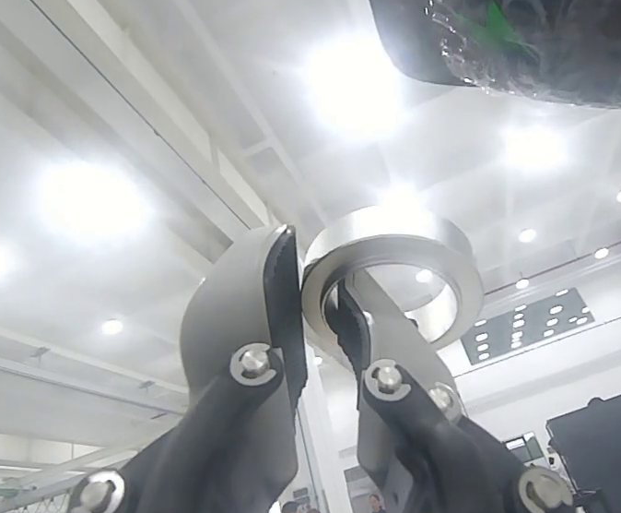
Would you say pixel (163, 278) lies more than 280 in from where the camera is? No
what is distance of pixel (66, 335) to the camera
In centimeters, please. 489.3
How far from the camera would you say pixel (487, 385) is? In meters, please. 7.066
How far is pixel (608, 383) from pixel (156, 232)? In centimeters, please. 665.7
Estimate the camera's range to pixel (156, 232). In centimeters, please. 497.9
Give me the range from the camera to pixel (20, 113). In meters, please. 3.864
